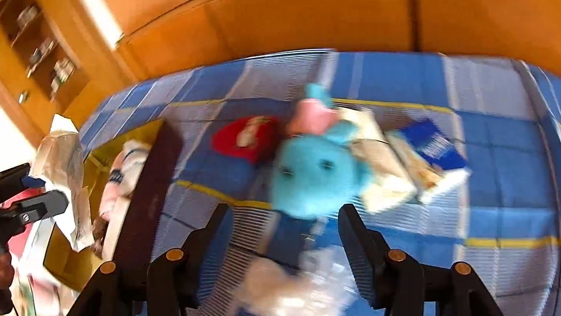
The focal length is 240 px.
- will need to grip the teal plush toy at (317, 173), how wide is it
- About 7.7 centimeters
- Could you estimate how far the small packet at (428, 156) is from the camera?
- About 18.2 centimeters
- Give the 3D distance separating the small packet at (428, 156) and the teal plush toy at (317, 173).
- About 10.4 centimeters
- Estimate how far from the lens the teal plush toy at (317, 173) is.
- About 17.4 centimeters
